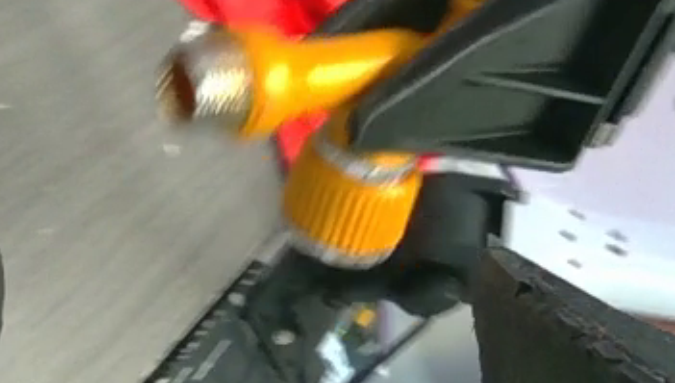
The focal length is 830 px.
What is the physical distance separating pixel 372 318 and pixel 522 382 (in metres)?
0.554

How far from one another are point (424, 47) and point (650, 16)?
6.4 centimetres

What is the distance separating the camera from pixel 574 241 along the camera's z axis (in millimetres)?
528

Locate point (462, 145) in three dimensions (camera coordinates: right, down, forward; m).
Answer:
(0.034, -0.013, 0.237)

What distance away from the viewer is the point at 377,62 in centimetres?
21.6

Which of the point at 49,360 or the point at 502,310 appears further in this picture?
the point at 49,360

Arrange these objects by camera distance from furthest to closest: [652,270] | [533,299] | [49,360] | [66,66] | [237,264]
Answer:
[237,264], [652,270], [66,66], [49,360], [533,299]

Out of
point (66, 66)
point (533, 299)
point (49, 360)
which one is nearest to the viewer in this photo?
point (533, 299)

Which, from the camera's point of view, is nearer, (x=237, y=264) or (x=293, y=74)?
(x=293, y=74)

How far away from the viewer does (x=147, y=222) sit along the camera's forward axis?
49.6cm

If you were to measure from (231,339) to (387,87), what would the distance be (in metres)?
0.363

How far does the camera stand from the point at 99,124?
474 millimetres

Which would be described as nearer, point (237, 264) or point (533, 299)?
point (533, 299)

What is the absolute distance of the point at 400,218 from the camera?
0.804 ft

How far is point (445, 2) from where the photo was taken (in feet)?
0.804

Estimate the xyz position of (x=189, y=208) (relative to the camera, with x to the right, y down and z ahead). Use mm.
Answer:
(-96, 11, 528)

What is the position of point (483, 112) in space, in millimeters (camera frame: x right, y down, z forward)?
(40, -22, 235)

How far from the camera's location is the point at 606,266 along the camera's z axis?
1.706ft

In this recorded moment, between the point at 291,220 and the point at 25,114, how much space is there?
246 mm

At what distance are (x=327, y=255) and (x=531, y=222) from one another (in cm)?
31.5

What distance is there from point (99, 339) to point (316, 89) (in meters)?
0.302

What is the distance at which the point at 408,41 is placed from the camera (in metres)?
0.225

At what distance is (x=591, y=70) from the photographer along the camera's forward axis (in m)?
0.243
